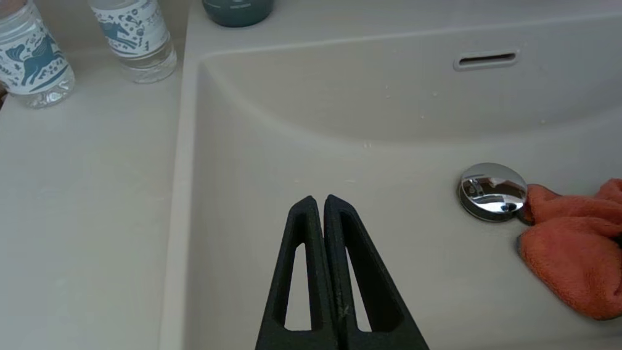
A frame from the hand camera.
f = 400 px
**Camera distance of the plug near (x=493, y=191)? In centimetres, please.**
41.2

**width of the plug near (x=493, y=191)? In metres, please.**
0.068

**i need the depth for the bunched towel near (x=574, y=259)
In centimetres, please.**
35.1

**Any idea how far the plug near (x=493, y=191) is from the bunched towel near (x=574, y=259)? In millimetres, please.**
99

